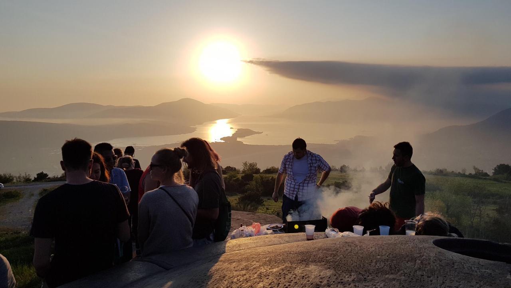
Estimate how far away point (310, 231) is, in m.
4.520
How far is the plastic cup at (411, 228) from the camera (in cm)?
434.0
